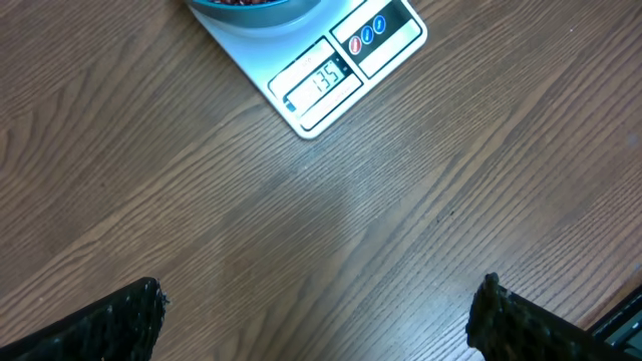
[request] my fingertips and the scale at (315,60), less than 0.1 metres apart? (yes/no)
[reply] No.
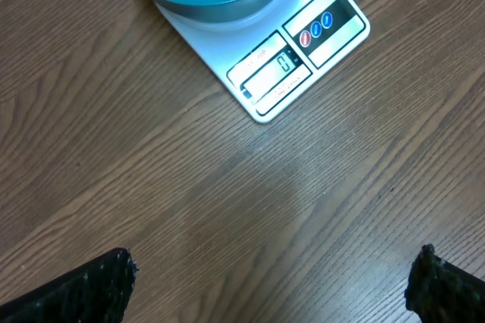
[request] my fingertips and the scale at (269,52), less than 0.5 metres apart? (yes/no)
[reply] Yes.
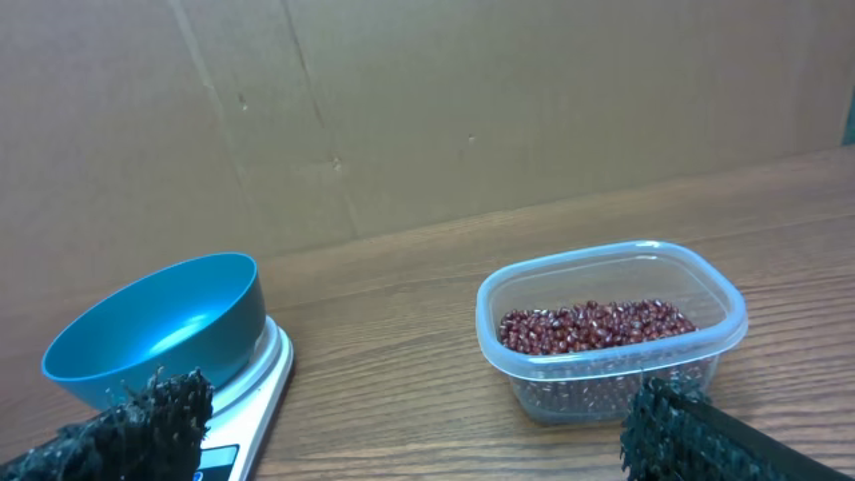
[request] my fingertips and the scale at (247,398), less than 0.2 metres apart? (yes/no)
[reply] No.
